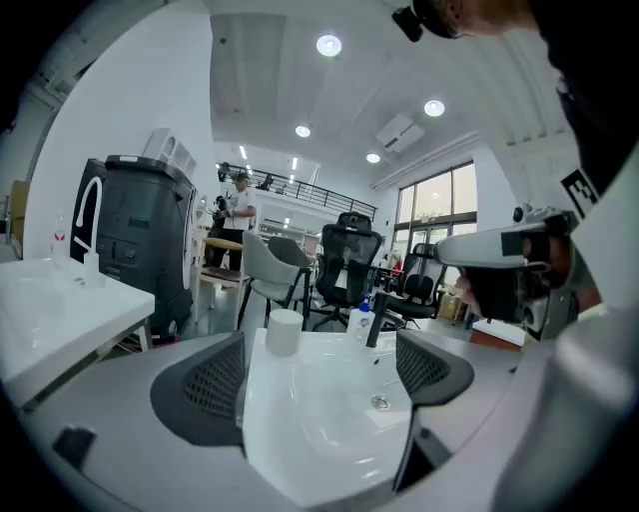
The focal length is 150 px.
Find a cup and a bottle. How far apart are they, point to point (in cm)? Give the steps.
Cup: at (283, 332), depth ≈ 32.5 cm
Bottle: at (363, 321), depth ≈ 41.5 cm
Gap in the image plane ≈ 21.4 cm
Depth gap = 41.5 − 32.5 = 9.0 cm
Straight-line distance = √(gap in the image plane² + depth gap²) = √(21.4² + 9.0²) = 23.2 cm
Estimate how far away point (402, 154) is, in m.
4.60
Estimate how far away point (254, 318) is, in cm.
135.3
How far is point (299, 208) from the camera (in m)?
5.77
